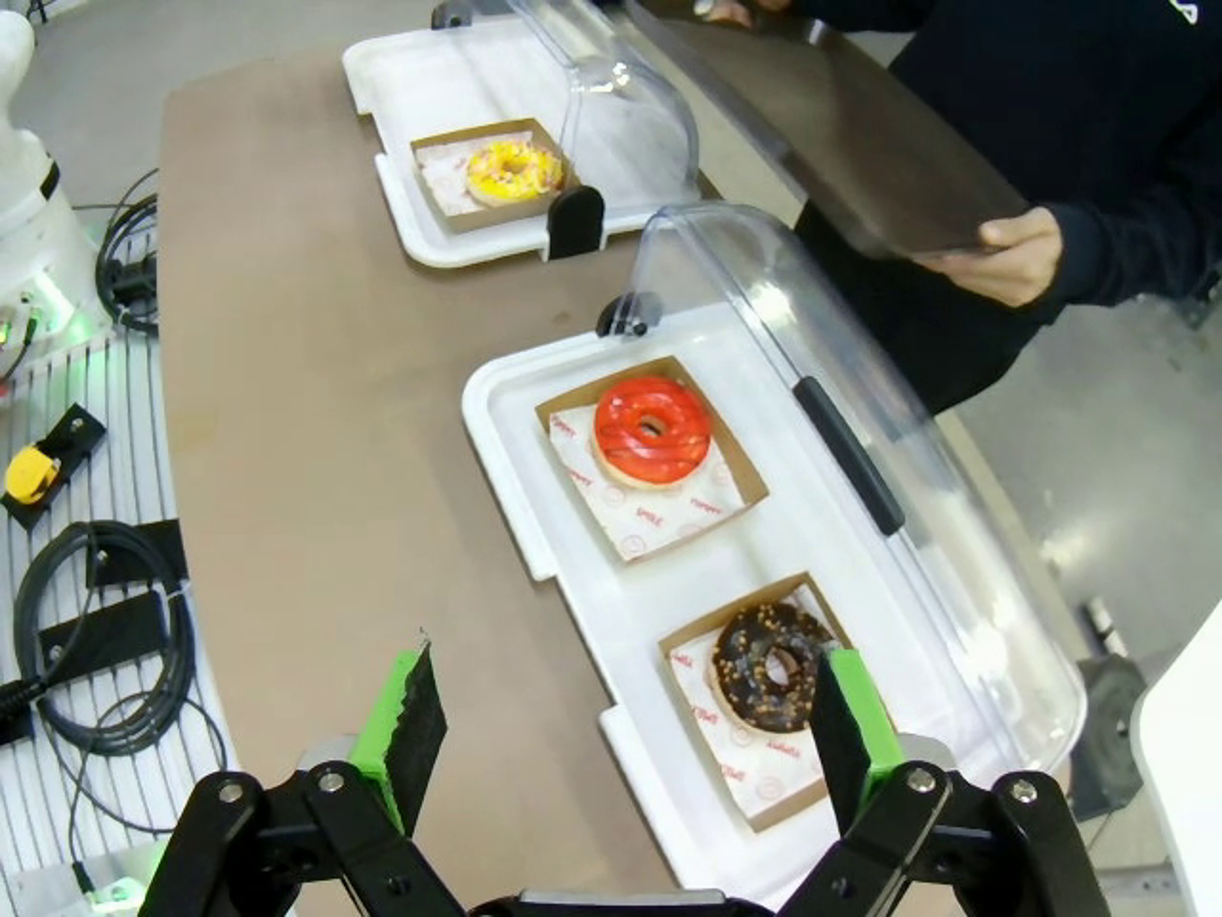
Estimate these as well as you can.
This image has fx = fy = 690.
Prompt: For an observer way out past the lid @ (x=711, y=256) and the yellow donut @ (x=510, y=170), facing the camera, which would be the background object, the lid or the yellow donut @ (x=510, y=170)?
Response: The lid

Prompt: If the yellow donut @ (x=510, y=170) started tipping sideways toward the chocolate donut @ (x=778, y=635), which side of the yellow donut @ (x=510, y=170), right or left as the camera sees it, would need a brace?
Response: Right

Prompt: If I tell a helper to swap the chocolate donut @ (x=778, y=635) with the yellow donut @ (x=510, y=170), in which direction would they carry the chocolate donut @ (x=778, y=635) across the image, left or right?
Response: Left

Prompt: In a depth image where larger numbers mean farther from the camera, which would have the larger value, the lid or the yellow donut @ (x=510, y=170)?
Response: The yellow donut

